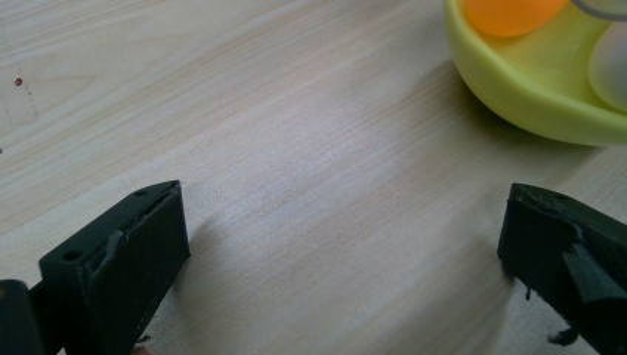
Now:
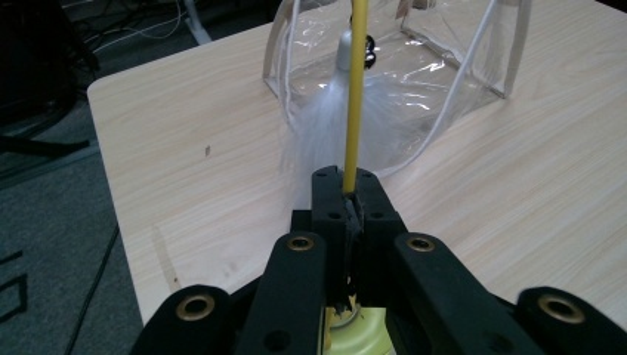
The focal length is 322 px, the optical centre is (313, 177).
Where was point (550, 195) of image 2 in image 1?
out of view
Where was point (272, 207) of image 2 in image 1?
out of view
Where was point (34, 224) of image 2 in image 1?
out of view
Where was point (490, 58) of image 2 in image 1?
out of view
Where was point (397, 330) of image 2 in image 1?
on the gripper
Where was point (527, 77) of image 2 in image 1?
out of view
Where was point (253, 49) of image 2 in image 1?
out of view
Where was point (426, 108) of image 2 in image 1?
out of view
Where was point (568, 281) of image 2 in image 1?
out of view
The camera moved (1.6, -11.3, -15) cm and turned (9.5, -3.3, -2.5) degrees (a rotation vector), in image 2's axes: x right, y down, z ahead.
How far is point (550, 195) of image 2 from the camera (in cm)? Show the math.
In image 1: out of view, so can't triangulate
Depth ≈ 32.8 cm
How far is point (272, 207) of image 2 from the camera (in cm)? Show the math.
In image 1: out of view, so can't triangulate
Depth ≈ 33.0 cm
